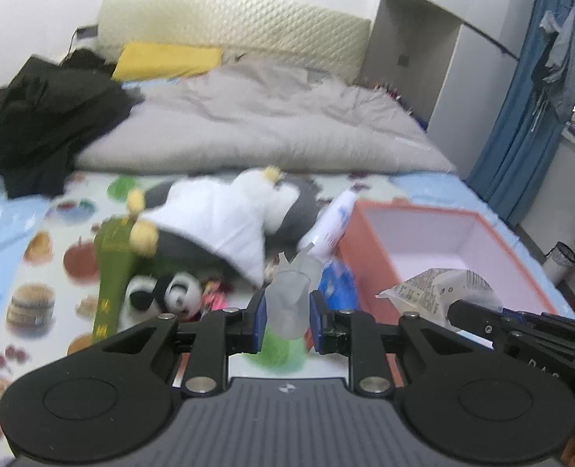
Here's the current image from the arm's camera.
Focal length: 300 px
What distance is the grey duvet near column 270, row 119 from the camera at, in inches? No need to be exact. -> Approx. 31 in.
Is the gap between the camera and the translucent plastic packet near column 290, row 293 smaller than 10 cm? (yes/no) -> No.
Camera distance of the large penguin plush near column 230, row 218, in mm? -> Approx. 415 mm.
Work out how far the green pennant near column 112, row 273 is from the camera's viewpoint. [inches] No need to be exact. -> Approx. 14 in.
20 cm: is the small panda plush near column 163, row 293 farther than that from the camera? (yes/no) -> Yes.
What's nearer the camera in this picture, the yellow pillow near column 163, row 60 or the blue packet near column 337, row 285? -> The blue packet.
